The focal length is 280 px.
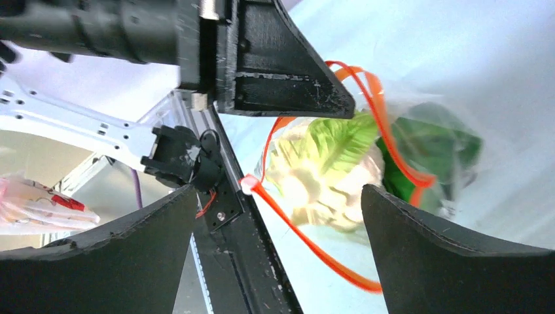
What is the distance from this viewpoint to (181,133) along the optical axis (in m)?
0.432

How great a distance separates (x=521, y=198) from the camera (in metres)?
0.313

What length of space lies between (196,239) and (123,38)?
15.99 inches

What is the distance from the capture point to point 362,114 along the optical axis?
0.206 metres

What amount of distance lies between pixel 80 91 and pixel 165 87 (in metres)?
0.183

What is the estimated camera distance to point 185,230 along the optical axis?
13.0 cm

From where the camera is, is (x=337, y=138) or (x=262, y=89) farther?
(x=337, y=138)

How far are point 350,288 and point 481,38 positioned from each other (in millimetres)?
400

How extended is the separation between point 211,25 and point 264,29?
3.0 cm

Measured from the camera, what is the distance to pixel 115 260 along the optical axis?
0.075 m

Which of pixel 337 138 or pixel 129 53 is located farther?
pixel 337 138

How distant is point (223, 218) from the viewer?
1.580 ft

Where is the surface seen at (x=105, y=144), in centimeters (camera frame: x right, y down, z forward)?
(-23.5, -1.9, 37.6)

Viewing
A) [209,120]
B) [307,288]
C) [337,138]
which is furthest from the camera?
[209,120]

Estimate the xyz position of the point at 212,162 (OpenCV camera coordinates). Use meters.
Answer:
(-0.123, 0.008, 0.512)

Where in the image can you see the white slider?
[249,184]

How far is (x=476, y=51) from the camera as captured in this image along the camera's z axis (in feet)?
1.318

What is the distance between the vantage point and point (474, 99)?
14.87 inches

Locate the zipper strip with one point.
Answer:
(314, 245)
